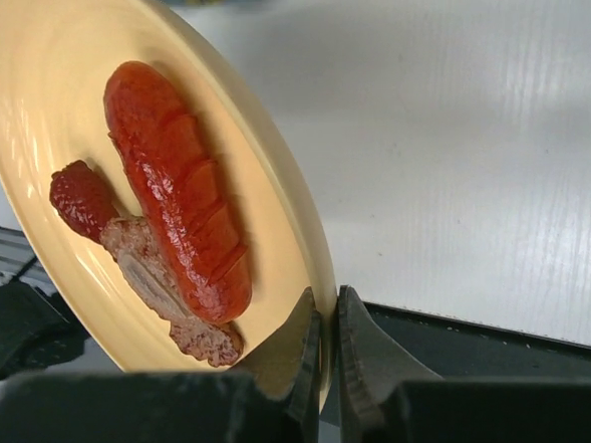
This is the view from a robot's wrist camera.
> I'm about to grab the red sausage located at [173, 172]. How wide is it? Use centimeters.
2.8 centimeters
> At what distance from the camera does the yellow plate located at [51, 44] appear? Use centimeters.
16.3 centimeters
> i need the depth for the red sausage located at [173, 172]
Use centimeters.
13.6 centimeters
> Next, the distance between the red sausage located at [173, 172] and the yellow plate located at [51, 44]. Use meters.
0.082 meters
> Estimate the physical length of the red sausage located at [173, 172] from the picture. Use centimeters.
9.2 centimeters
